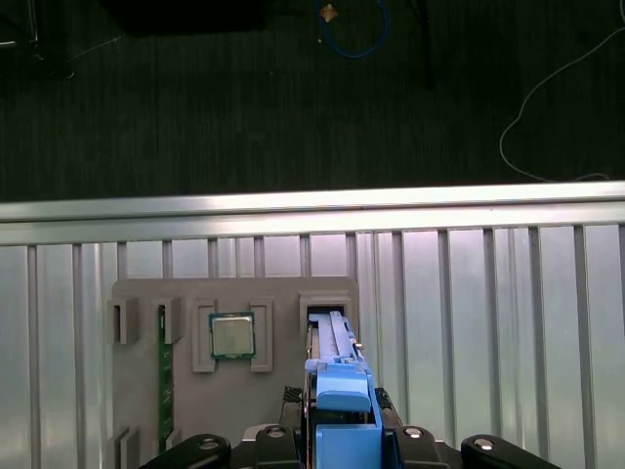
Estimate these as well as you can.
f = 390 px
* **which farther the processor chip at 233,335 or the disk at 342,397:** the processor chip
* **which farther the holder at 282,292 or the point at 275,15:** the point at 275,15
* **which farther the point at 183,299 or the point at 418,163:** the point at 418,163
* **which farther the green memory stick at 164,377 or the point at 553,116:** the point at 553,116
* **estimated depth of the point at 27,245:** 33 cm
